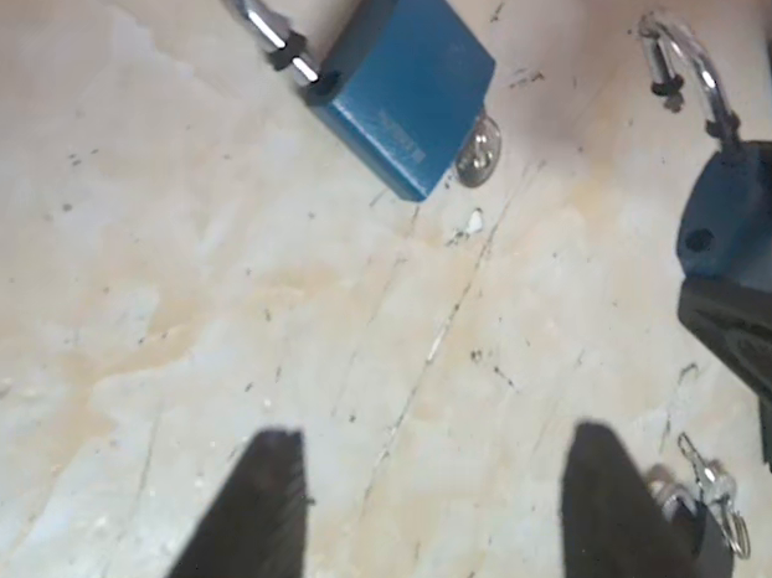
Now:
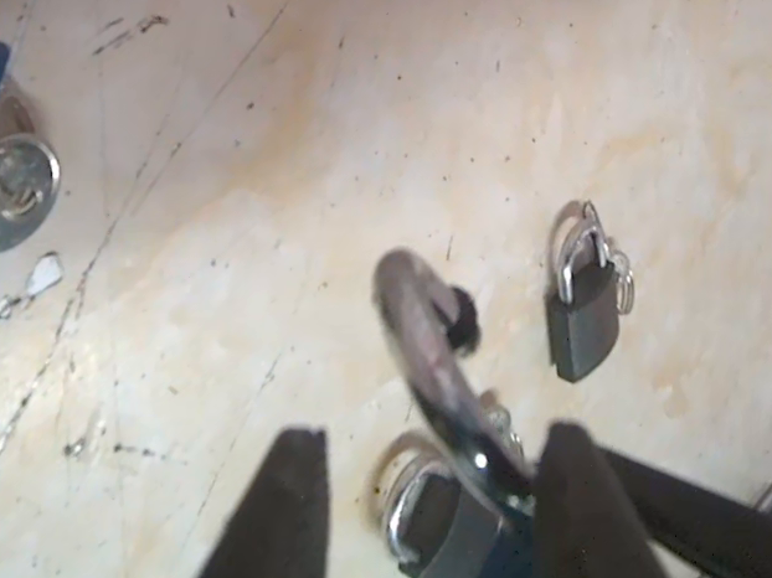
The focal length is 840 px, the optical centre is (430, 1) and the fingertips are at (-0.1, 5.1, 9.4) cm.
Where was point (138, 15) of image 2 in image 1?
[531, 69]
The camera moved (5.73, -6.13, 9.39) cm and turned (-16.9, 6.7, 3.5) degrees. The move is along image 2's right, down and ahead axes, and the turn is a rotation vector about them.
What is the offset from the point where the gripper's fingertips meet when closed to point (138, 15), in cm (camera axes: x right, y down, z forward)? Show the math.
Same point in image 1: (531, 69)
Lens distortion: small
Corrected for the turn = (531, 69) rotated by (16.9, -6.7, -3.5) degrees = (429, -185)
Disparity in x = 429 − 138 = 291 px
Pixels from centre = 429 − 430 = -1 px
Depth = (focal length × move right − pixels from centre × move ahead) / disparity = (840 × 5.73 − (-1) × 9.39) / 291 = (4813.2 − (-9.39)) / 291 = 4822.59 / 291 = 16.6 cm
Right of the camera = (x − centre x) × depth / focal length = (138 − 430) × 16.6 / 840 = -5.8 cm
Down from the camera = (y − centre y) × depth / focal length = (15 − 1) × 16.6 / 840 = 0.3 cm
From the fingertips = (right, down, depth) − fingertips = (-5.8, 0.3, 16.6) − (-0.1, 5.1, 9.4) = (-5.7, -4.8, 7.2) cm
Between the fingers? no
